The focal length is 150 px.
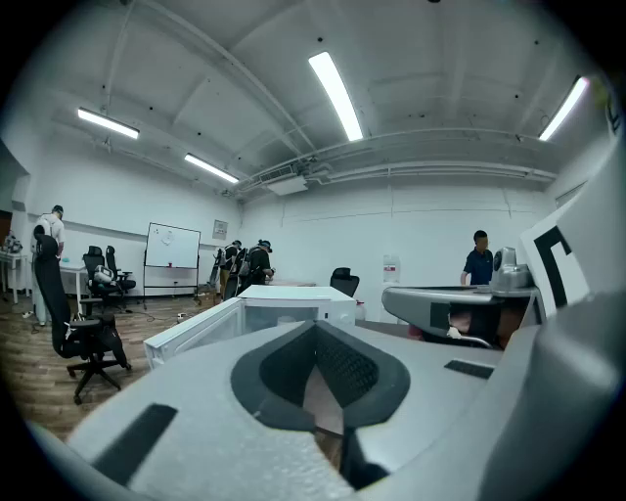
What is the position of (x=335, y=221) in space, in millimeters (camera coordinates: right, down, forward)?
(467, -566, 3014)

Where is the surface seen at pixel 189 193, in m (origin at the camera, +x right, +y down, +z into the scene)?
(-3.198, -1.434, 3.010)

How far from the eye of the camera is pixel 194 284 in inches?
120.12

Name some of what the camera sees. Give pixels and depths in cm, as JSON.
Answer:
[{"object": "microwave", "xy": [294, 302], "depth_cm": 52.4}]

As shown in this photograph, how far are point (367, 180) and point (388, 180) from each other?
43.5 centimetres

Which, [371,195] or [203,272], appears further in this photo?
[203,272]

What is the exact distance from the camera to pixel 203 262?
3.437m

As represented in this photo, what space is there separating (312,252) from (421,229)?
7.100ft

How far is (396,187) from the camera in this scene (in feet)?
8.244

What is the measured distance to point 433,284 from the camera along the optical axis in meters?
2.037

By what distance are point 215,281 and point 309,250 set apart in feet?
8.077

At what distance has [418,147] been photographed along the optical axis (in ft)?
6.776

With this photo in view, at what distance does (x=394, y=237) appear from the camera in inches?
96.50

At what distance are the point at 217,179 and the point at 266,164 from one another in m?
1.445

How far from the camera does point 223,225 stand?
13.013 feet

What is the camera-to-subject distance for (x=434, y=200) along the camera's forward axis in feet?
7.105

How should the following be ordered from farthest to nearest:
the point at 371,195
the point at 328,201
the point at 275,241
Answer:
the point at 275,241 > the point at 328,201 > the point at 371,195

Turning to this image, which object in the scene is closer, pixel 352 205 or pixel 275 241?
pixel 352 205
